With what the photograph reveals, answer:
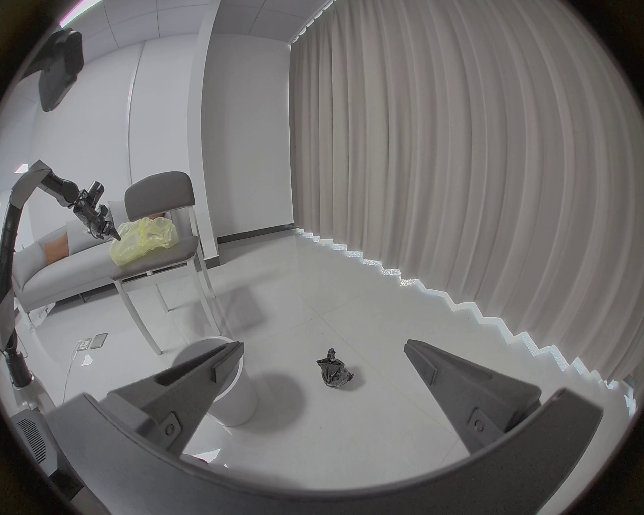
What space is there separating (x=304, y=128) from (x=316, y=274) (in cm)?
170.9

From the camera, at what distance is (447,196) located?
79.8 cm

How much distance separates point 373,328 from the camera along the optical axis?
79.7cm

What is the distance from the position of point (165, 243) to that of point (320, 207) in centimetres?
149.5

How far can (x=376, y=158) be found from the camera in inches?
45.05

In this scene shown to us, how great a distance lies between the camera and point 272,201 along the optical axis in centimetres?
226.2

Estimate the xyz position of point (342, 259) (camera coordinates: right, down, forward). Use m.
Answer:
(0.185, 0.011, 1.577)

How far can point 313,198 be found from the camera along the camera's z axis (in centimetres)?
192.2

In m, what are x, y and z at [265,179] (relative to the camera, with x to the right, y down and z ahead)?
(-0.744, -1.032, 2.104)

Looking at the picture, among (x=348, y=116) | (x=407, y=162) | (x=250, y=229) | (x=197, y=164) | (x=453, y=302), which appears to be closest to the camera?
(x=453, y=302)

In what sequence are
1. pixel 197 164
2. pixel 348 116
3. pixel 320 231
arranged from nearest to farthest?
pixel 197 164 < pixel 348 116 < pixel 320 231

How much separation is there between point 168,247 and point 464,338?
1448 millimetres

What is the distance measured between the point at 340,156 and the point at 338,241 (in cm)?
82.7

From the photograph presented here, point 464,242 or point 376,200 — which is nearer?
point 464,242

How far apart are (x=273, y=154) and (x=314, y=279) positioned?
1819 mm

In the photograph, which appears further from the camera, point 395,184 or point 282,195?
point 282,195

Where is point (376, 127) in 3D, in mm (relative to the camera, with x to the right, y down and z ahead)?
(395, -946, 1056)

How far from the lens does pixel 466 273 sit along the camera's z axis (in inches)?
30.87

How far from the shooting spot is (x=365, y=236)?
142.4 cm

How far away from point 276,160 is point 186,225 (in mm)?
1453

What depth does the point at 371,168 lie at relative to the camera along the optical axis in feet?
3.946

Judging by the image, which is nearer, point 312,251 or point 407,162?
point 407,162

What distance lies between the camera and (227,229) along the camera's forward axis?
205.8cm
